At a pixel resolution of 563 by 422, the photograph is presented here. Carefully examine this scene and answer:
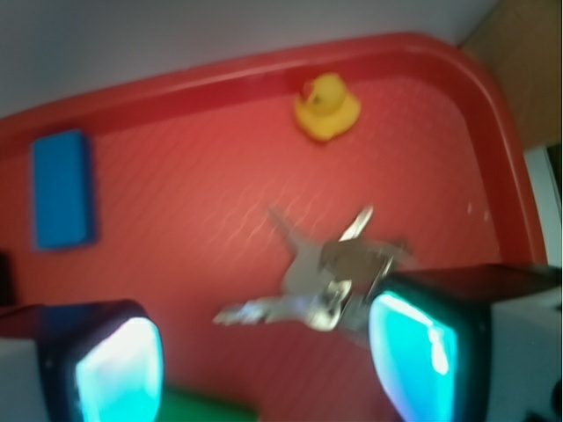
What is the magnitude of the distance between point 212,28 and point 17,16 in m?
0.081

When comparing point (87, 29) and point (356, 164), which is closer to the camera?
point (87, 29)

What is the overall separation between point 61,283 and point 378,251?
0.170 meters

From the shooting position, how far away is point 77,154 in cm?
15.0

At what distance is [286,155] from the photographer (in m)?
0.160

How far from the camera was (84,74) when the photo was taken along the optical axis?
0.139 m

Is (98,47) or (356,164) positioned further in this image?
(356,164)

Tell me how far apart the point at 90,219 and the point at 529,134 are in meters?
0.235

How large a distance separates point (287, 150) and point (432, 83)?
0.310 ft

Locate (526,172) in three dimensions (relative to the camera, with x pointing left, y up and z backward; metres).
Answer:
(-0.137, 0.023, -0.142)

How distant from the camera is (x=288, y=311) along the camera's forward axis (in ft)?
0.482

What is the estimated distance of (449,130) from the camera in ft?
0.528

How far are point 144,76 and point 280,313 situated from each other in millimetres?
143

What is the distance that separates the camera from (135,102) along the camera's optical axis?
151 mm

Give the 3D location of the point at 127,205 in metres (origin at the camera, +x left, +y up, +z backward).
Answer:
(0.077, 0.005, -0.156)

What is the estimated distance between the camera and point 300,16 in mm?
131

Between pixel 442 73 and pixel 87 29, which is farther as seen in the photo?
pixel 442 73

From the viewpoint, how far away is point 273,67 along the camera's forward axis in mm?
150

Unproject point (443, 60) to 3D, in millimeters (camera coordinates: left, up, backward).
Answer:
(-97, 85, -150)

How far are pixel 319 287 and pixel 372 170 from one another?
7.0 centimetres

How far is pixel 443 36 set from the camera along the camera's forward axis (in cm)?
15.3
